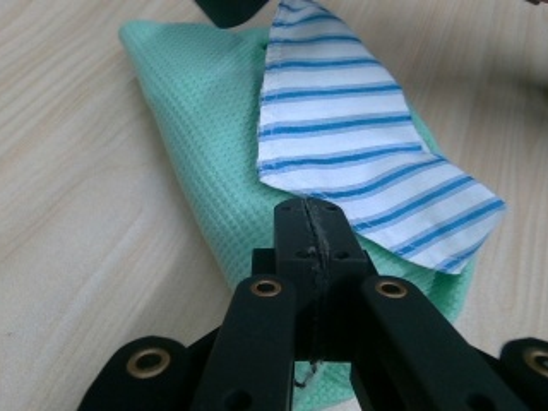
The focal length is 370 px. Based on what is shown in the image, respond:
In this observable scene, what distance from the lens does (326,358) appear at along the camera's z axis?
0.257ft

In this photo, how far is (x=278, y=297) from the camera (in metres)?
0.067

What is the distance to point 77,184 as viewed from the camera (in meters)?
0.149

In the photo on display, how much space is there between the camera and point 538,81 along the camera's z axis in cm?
25.0

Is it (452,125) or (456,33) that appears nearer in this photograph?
(452,125)

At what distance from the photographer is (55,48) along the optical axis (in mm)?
179

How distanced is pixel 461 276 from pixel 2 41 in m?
0.230

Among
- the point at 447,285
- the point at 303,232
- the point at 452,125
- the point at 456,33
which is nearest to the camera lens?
the point at 303,232

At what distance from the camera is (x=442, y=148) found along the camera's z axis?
20.2 centimetres

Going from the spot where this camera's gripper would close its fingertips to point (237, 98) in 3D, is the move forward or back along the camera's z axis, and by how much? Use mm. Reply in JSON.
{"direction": "forward", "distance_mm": 24}

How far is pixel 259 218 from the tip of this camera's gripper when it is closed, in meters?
0.014

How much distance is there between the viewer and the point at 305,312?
77mm

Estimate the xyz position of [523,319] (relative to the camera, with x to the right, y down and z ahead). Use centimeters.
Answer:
(11.1, 5.1, 16.5)

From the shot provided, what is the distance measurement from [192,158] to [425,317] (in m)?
0.087

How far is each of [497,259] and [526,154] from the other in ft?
0.254

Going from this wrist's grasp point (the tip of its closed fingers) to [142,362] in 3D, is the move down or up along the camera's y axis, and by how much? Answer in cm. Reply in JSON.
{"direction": "down", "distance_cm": 1.7}

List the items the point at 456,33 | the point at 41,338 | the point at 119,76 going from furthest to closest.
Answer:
1. the point at 456,33
2. the point at 119,76
3. the point at 41,338

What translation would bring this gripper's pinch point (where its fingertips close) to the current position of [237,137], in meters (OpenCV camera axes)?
(-0.021, -0.030, 0.008)

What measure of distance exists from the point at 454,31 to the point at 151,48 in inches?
8.25

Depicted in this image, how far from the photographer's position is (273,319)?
0.062 m

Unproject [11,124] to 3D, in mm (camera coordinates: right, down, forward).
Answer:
(-111, -34, 156)

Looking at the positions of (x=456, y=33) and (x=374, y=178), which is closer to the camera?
(x=374, y=178)

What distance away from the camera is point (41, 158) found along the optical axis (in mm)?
151

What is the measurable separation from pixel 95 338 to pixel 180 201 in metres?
0.060

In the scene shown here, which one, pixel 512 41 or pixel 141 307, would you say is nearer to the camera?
pixel 141 307

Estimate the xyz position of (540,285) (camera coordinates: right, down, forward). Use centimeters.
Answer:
(12.6, 3.8, 17.5)

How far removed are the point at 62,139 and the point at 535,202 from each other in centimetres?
23.5
